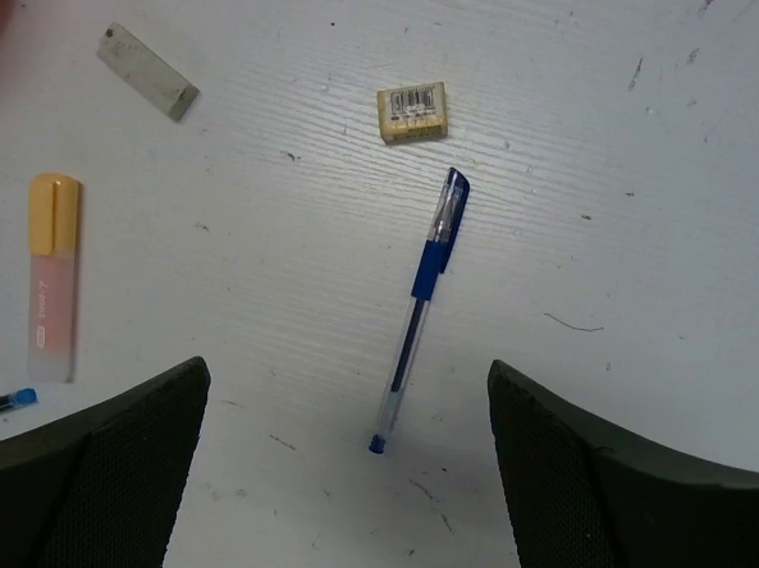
- distance from fingertips to the barcode at pixel <416, 101>: 6 inches
- tool tip to the blue pen at pixel <439, 243> along axis: 4 inches
- the blue pen at pixel <439, 243> lateral side: right
